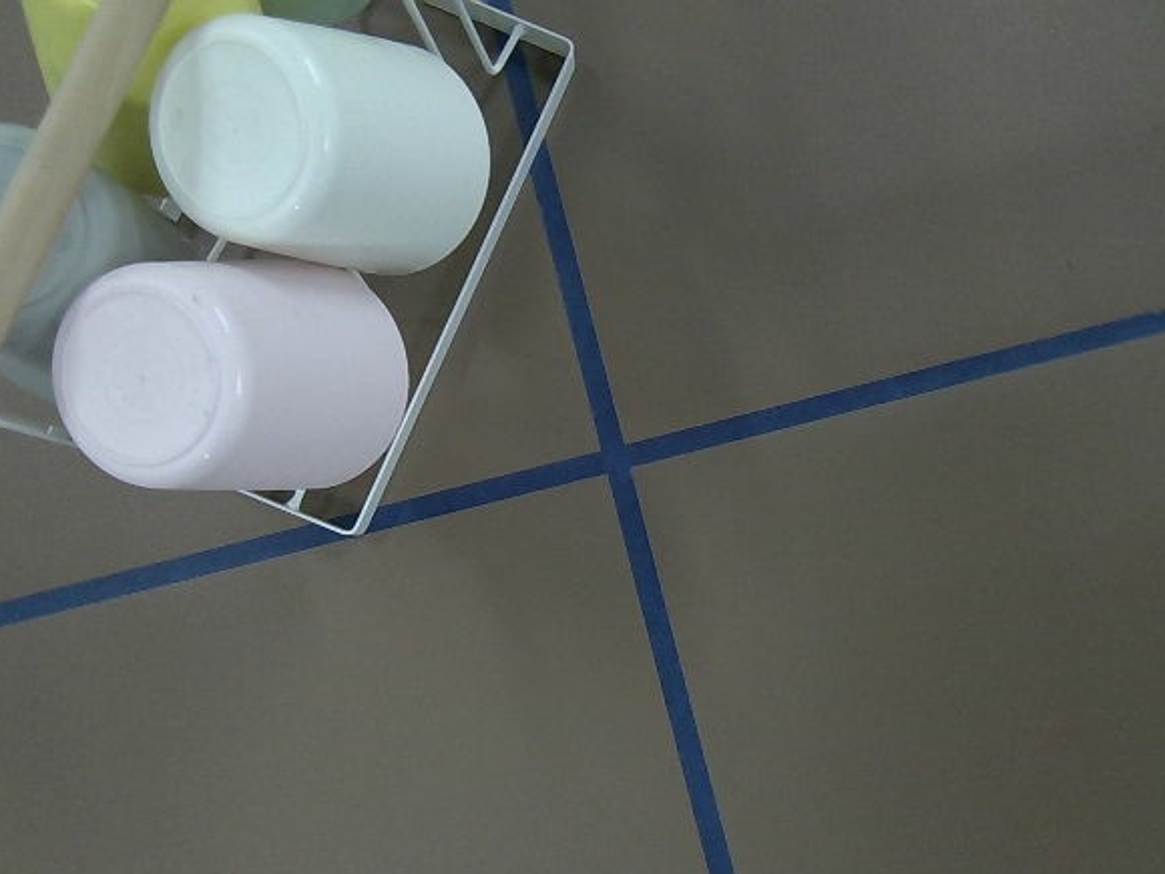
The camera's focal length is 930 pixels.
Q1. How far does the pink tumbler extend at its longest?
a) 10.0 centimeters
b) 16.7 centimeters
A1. a) 10.0 centimeters

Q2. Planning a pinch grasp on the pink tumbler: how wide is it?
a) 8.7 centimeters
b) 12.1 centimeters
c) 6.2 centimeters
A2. c) 6.2 centimeters

